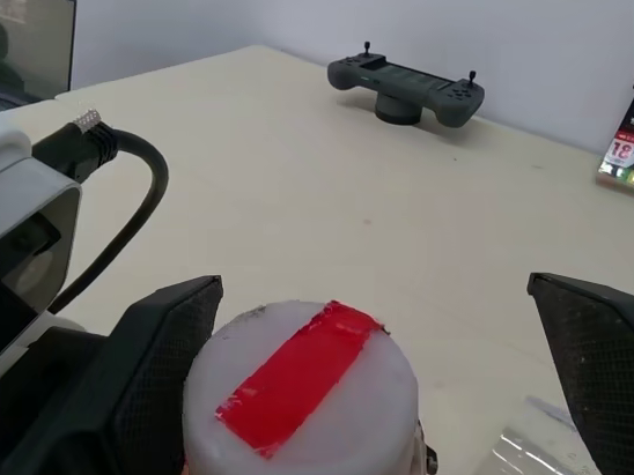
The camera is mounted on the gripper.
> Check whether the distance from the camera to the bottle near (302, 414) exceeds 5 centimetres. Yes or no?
Yes
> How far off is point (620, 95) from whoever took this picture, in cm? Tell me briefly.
I'd say 53.5 centimetres.
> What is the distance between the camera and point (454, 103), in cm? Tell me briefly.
53.3 centimetres, roughly.
